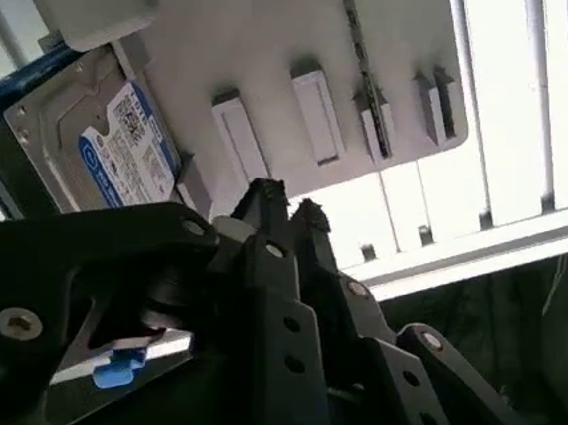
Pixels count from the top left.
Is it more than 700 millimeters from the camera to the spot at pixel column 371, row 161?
No.

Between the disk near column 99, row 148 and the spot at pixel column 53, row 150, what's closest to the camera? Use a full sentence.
Depth-wise, of the disk near column 99, row 148 and the spot at pixel column 53, row 150, the nearer is the spot at pixel column 53, row 150.

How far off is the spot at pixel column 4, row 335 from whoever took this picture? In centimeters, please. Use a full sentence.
From the lens, the spot at pixel column 4, row 335 is about 6.4 centimeters away.

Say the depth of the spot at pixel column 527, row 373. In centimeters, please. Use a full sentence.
From where the picture was taken, the spot at pixel column 527, row 373 is about 153.4 centimeters away.

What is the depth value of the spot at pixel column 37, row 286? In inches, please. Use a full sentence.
Seen from the camera, the spot at pixel column 37, row 286 lies at a depth of 2.9 inches.

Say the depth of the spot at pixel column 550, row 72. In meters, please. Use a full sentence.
From where the picture was taken, the spot at pixel column 550, row 72 is about 0.315 meters away.

